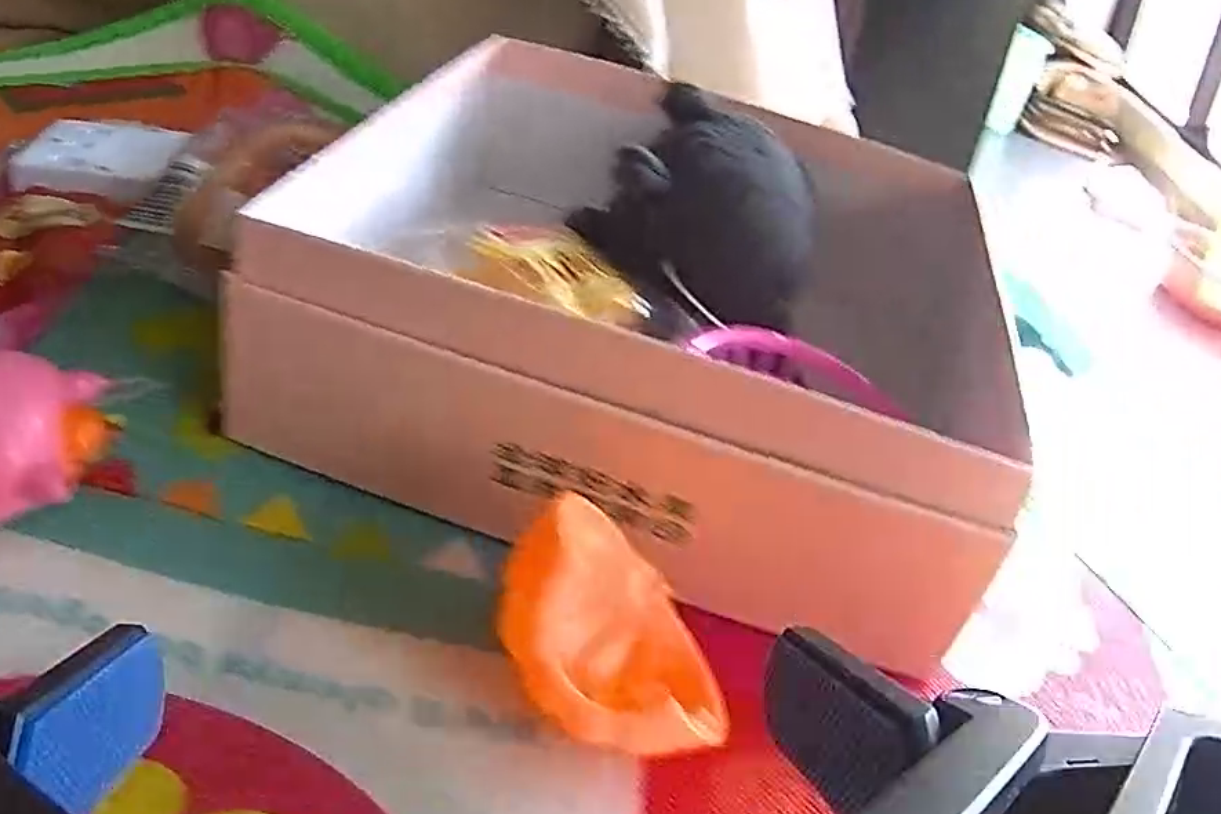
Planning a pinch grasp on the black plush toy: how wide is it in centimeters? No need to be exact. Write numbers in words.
seven centimetres
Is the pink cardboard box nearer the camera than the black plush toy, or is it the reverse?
the pink cardboard box
